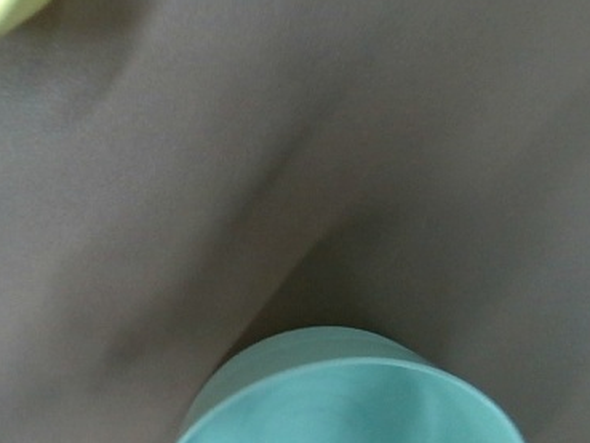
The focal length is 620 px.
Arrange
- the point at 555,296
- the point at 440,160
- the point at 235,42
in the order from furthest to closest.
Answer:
the point at 555,296
the point at 440,160
the point at 235,42

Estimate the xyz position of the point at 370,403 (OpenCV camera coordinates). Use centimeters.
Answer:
(2.6, 6.4, 21.8)

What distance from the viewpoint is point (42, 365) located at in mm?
198

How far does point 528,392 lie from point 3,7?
209 millimetres

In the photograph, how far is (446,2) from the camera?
0.185 meters

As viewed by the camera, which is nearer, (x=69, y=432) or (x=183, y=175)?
(x=183, y=175)

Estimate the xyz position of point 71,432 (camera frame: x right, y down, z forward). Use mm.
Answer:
(-79, 74, 207)

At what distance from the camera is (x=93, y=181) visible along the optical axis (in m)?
0.183

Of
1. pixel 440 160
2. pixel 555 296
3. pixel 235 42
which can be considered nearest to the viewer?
pixel 235 42

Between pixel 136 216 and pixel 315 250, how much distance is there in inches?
2.28

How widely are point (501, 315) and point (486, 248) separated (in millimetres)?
26

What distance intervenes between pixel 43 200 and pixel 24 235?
0.013 m

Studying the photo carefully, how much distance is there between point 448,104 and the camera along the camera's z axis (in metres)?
0.194

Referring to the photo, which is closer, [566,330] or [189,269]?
[189,269]

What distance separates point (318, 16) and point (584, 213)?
0.355ft

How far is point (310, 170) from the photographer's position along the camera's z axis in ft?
0.635

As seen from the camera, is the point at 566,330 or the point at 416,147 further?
the point at 566,330

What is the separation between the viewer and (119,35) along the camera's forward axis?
0.565ft

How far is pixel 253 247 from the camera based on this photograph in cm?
19.8

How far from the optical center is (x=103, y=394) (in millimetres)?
205

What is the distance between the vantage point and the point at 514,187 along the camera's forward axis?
206 mm

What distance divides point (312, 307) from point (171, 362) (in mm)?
51

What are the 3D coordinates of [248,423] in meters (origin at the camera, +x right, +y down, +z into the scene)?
(-0.016, 0.070, 0.213)
